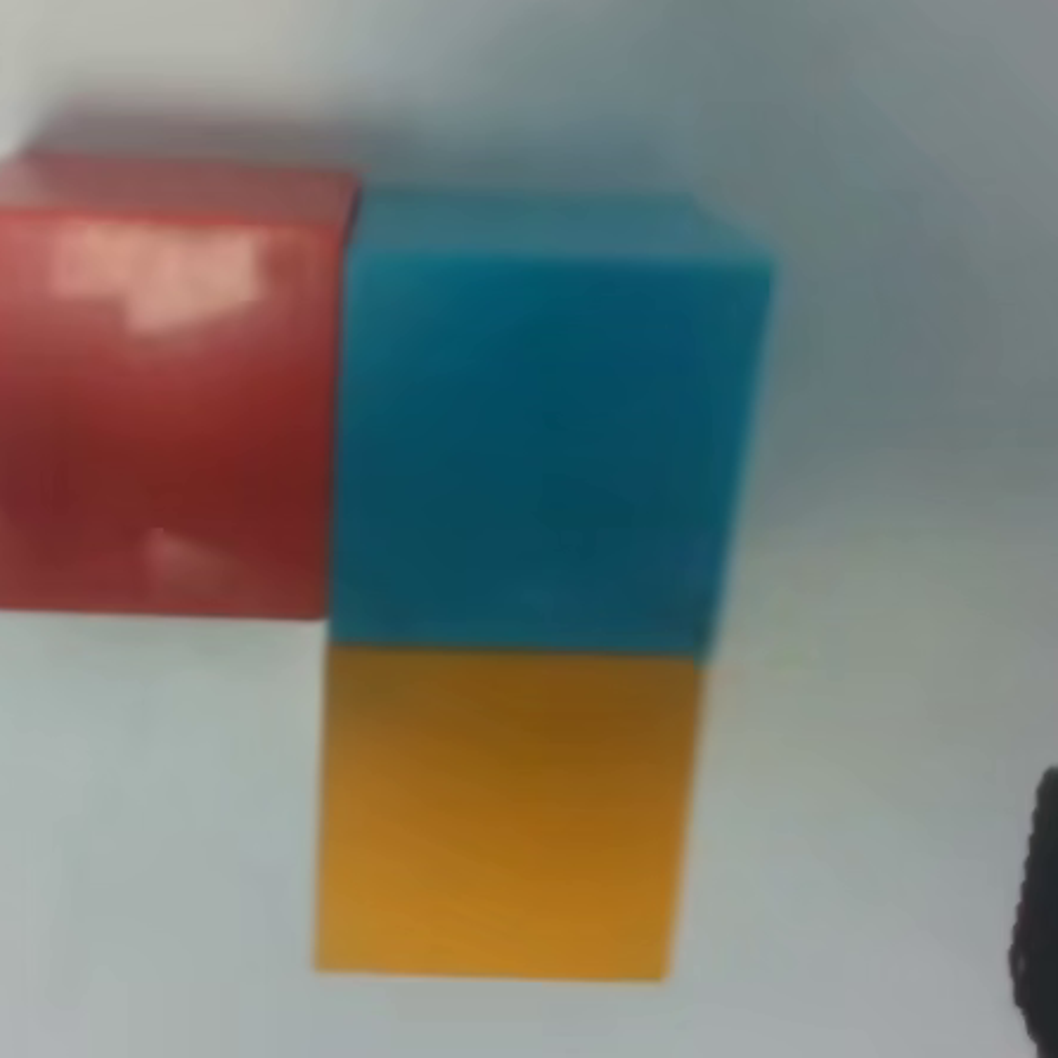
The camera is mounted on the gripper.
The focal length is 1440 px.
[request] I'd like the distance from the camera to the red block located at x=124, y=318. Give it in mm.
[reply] 130 millimeters
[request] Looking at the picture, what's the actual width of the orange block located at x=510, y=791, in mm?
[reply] 37 millimeters
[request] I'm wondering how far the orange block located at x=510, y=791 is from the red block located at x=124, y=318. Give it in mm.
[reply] 60 millimeters
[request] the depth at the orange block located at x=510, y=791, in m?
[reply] 0.145 meters
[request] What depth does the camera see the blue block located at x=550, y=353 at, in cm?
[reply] 12.9 centimeters
